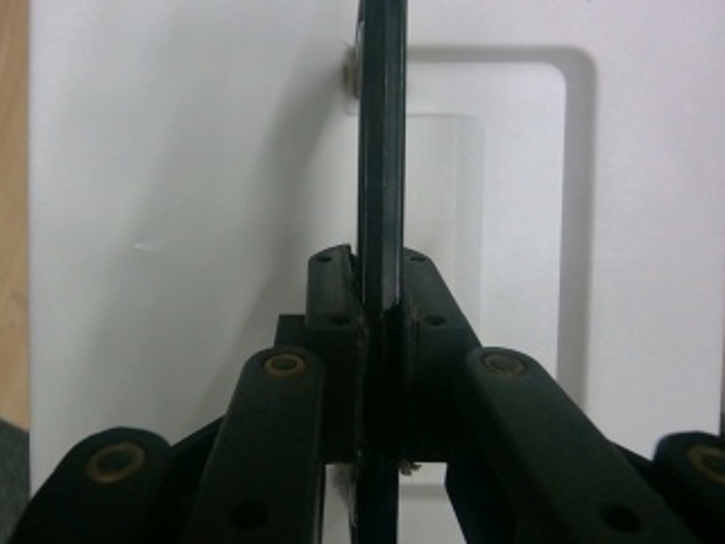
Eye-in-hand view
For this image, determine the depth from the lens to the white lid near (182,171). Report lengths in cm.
16.4 cm
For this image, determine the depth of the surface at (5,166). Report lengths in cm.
32.0 cm
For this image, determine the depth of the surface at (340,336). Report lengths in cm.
7.7 cm
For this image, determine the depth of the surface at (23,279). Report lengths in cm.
32.0 cm
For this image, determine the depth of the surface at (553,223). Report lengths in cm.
18.9 cm
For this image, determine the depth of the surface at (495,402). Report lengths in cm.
6.8 cm
